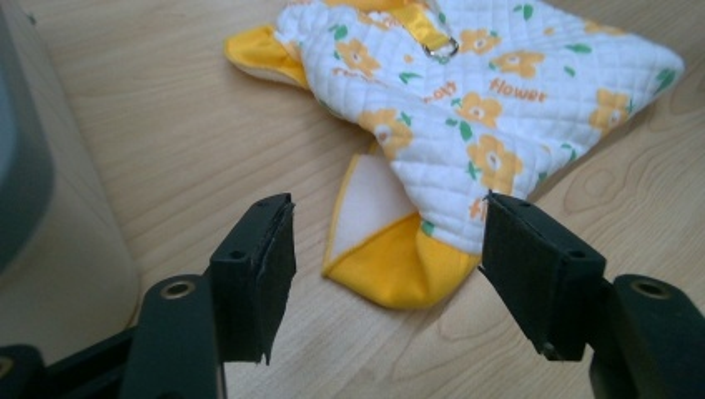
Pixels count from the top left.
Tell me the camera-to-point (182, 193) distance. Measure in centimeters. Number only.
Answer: 19
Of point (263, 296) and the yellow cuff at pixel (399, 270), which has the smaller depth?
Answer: point (263, 296)
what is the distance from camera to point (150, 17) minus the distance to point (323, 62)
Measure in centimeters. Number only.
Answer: 7
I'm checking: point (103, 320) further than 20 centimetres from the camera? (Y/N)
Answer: N.
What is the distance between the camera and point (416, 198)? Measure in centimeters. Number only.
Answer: 16
